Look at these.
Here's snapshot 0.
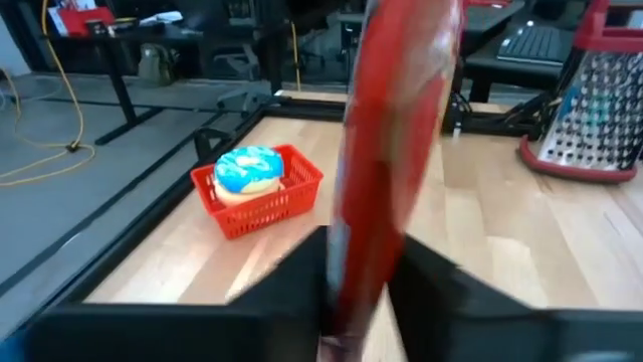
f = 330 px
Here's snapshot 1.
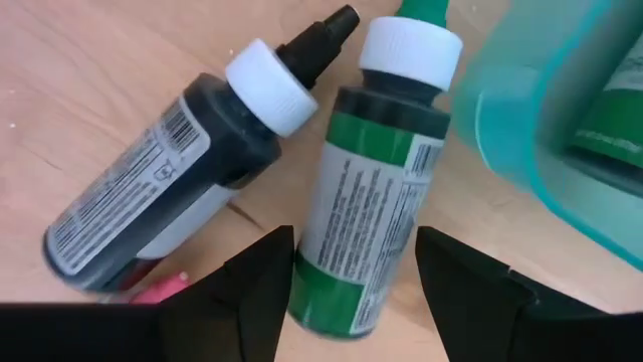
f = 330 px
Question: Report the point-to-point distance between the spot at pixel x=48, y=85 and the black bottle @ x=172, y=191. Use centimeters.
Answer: 7.6 centimeters

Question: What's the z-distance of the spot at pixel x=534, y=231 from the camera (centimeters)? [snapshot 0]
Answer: 41.7 centimeters

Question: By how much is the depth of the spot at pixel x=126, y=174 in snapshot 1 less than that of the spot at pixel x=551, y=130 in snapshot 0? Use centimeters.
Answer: 40.1 centimeters

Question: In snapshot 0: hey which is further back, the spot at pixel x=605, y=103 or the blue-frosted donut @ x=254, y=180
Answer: the spot at pixel x=605, y=103

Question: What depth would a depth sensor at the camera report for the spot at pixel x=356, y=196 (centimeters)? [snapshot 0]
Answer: 6.2 centimeters

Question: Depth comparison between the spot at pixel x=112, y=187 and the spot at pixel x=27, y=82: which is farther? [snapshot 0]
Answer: the spot at pixel x=27, y=82

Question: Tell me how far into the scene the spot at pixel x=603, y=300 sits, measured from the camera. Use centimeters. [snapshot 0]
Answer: 33.2 centimeters

